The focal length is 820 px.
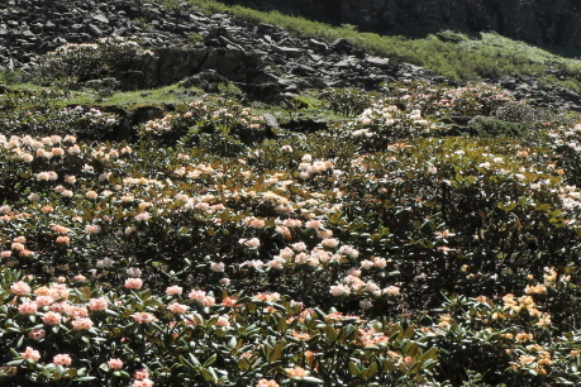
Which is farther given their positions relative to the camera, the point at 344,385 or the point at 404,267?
the point at 404,267

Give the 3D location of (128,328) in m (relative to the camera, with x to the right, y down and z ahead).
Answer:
(-0.86, 0.72, 4.29)

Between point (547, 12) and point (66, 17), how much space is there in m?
34.0

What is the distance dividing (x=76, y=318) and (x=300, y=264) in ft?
7.94

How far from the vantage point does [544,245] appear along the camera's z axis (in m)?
7.66

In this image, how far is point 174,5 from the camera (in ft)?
91.9

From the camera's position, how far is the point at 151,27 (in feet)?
77.8

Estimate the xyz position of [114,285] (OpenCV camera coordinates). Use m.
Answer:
(-1.33, 0.70, 6.09)

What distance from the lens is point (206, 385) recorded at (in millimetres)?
4065

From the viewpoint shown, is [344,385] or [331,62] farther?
[331,62]

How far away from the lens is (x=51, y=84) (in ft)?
50.6

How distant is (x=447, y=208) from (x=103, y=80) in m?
10.1

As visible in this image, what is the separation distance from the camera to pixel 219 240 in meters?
6.71

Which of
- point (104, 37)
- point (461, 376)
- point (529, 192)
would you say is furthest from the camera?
point (104, 37)

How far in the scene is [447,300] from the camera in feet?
19.8

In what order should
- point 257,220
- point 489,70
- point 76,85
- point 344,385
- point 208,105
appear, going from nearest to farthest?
1. point 344,385
2. point 257,220
3. point 208,105
4. point 76,85
5. point 489,70

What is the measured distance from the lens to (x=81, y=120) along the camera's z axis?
11.0 m

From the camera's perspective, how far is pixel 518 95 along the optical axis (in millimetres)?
23934

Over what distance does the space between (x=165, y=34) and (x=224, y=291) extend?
18.7m

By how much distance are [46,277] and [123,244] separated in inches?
27.8

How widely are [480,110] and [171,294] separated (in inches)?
543

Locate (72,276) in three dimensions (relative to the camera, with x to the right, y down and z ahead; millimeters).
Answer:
(-1677, 643, 6140)
